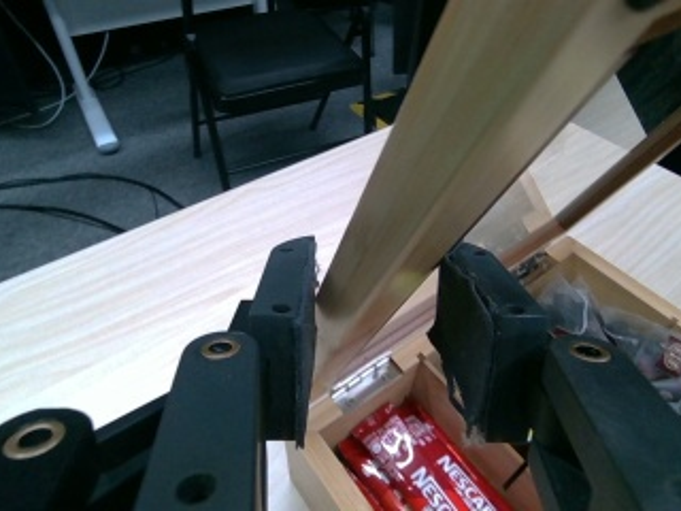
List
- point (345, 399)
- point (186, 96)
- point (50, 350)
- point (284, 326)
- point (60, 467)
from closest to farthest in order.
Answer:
point (60, 467) < point (284, 326) < point (345, 399) < point (50, 350) < point (186, 96)

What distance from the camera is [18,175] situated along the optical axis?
1454 millimetres

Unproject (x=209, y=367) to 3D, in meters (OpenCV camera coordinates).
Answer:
(-0.019, 0.016, 0.065)

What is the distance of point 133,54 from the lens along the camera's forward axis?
204.7cm

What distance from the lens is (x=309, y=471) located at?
0.693 ft

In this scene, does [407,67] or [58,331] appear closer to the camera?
[58,331]

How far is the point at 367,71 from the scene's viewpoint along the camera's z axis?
1.171 m

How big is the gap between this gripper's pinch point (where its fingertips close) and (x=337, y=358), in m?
0.025

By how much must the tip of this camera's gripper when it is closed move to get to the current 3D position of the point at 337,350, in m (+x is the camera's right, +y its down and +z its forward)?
(-0.010, 0.016, 0.001)

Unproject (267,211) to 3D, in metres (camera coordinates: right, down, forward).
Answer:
(-0.069, -0.041, 0.435)

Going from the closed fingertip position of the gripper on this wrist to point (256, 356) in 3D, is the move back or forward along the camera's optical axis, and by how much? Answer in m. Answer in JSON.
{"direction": "back", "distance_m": 0.046}

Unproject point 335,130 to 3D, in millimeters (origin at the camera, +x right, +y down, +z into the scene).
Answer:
(-20, -457, 1699)

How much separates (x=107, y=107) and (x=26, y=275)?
5.379 feet

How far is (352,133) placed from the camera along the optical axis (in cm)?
168.6

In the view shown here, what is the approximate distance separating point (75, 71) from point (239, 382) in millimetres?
1965

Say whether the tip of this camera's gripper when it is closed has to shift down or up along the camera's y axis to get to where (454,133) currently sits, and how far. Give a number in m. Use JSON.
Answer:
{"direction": "up", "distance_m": 0.024}

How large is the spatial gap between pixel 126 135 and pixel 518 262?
1.657 metres

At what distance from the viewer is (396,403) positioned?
0.865 ft

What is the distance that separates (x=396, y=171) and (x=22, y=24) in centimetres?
200.3

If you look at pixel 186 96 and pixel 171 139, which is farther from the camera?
pixel 186 96

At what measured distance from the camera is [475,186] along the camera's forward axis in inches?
2.69

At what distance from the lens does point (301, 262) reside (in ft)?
0.308

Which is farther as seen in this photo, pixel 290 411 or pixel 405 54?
pixel 405 54

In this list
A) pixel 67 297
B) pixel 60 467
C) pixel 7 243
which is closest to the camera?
pixel 60 467

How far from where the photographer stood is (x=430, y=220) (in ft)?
0.244

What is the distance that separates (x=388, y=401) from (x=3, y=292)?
31.3 cm

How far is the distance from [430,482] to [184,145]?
1.585 metres
